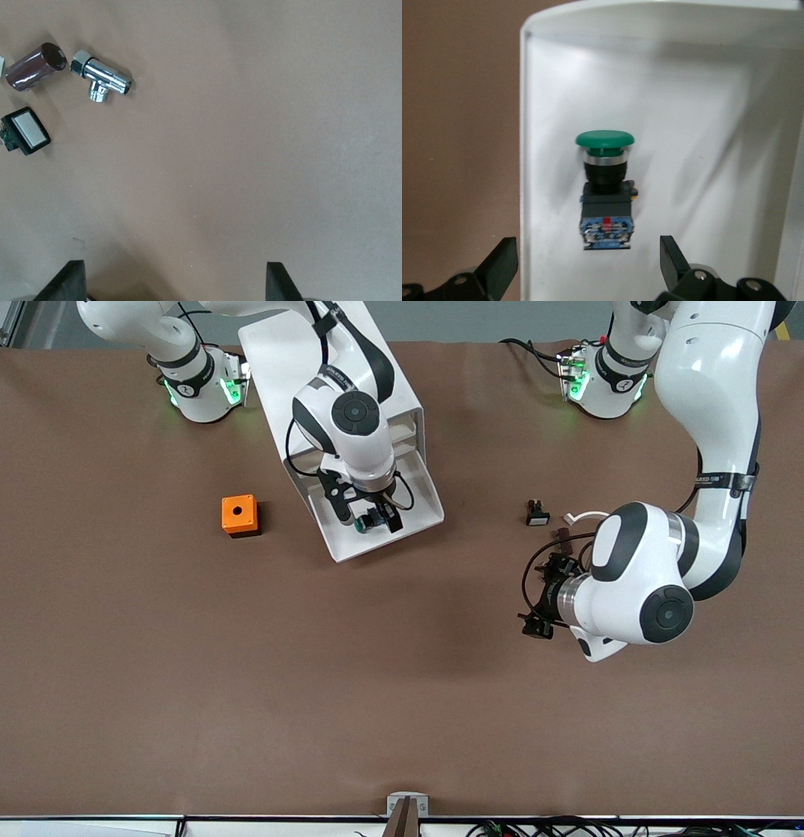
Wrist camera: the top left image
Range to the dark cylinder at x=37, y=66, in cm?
30.2 cm

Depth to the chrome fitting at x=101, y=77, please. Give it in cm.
29.7 cm

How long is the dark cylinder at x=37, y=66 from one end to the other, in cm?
6.6 cm

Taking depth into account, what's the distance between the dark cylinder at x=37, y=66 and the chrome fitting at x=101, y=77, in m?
0.067 m

